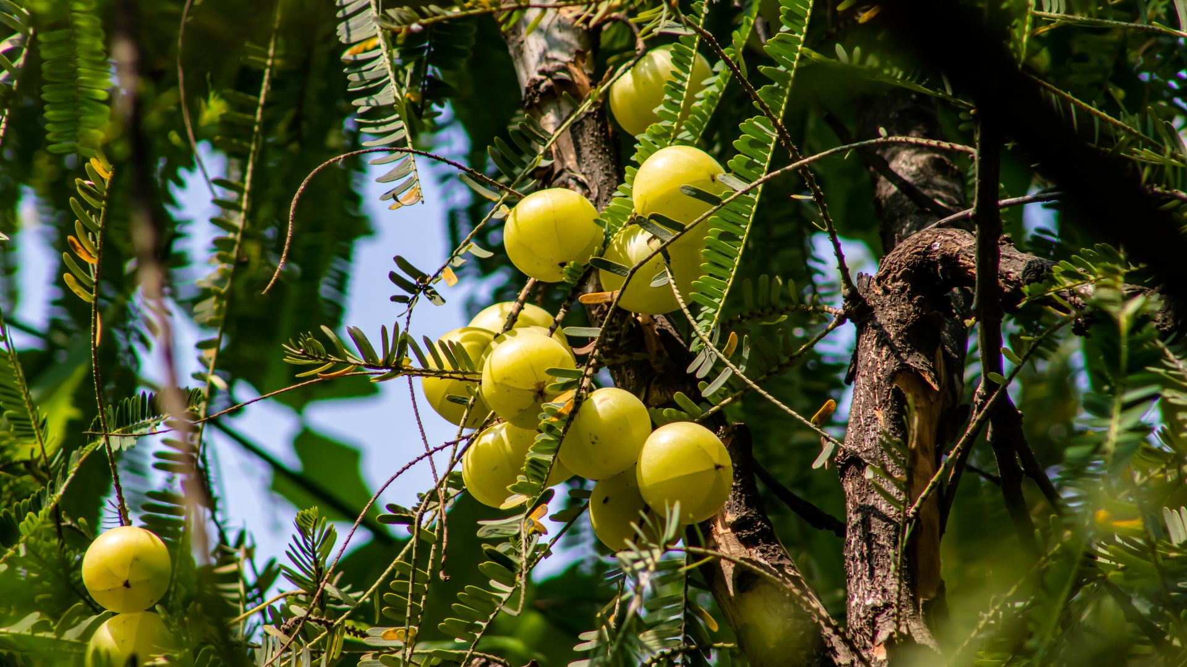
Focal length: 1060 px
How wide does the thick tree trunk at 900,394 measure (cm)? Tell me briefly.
Probably around 3.3 centimetres.
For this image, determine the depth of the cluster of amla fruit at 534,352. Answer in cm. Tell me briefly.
33.0 centimetres, roughly.
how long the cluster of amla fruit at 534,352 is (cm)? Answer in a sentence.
That's around 16.0 centimetres.
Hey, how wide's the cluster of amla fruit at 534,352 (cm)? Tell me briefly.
About 9.7 centimetres, judging by the image.
